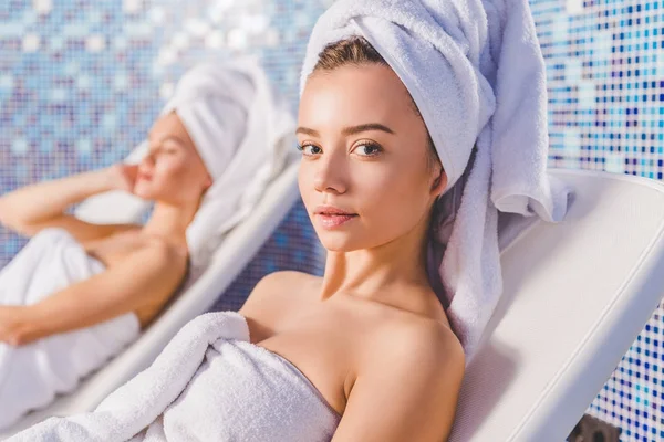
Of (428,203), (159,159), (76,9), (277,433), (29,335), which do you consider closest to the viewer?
(277,433)

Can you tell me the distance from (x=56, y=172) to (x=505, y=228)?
2416 millimetres

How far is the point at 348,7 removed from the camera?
1110mm

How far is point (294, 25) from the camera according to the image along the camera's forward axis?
291cm

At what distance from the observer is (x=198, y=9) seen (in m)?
3.18

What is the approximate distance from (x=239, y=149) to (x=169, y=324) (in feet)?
1.98

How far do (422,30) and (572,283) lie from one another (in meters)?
0.44

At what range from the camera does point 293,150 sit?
224 centimetres

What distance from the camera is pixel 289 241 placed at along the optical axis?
2.76m

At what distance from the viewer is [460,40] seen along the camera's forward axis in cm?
111

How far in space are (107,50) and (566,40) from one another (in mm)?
2083

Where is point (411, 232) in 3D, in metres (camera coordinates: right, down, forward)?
(0.13, 0.02, 1.19)

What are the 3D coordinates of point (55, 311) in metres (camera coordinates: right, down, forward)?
(-0.66, 0.22, 1.74)

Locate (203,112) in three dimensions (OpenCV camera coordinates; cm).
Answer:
(-37, -31, 207)

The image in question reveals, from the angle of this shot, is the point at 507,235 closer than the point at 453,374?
No

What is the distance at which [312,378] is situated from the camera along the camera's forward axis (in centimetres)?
104

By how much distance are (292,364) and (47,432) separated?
0.35 meters

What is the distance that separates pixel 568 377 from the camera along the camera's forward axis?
933 mm

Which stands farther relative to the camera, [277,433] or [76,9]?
[76,9]

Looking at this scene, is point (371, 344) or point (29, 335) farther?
point (29, 335)

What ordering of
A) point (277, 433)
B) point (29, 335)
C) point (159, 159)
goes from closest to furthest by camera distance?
point (277, 433)
point (29, 335)
point (159, 159)

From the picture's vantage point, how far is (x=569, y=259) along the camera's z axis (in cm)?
112

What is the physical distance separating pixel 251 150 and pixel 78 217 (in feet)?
2.32
